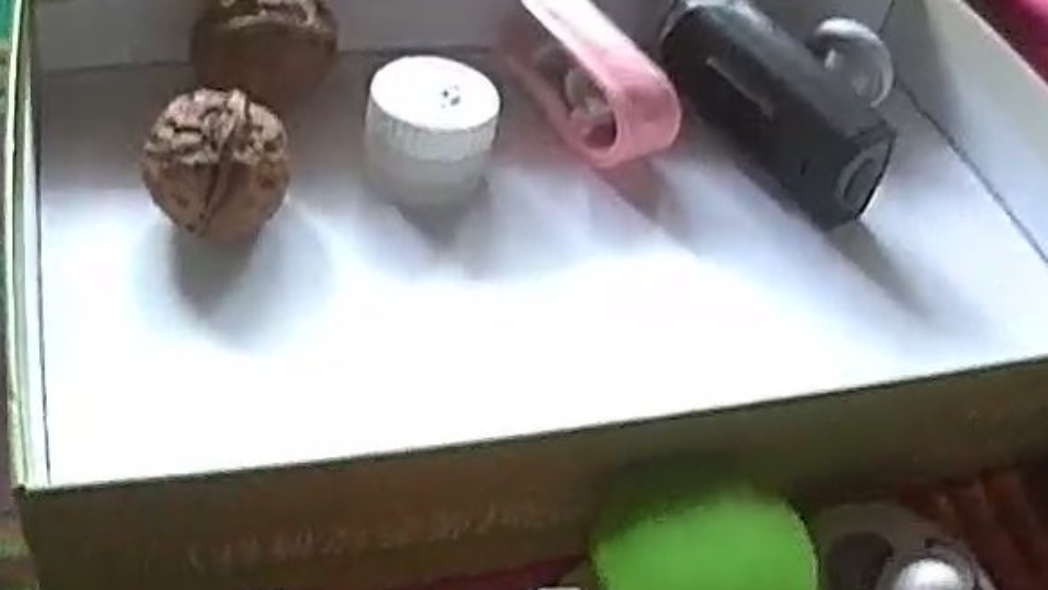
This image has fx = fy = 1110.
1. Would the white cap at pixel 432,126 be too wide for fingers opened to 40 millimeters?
nope
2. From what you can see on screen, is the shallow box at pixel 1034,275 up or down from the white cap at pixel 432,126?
down
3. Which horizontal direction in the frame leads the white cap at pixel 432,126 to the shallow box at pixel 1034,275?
right
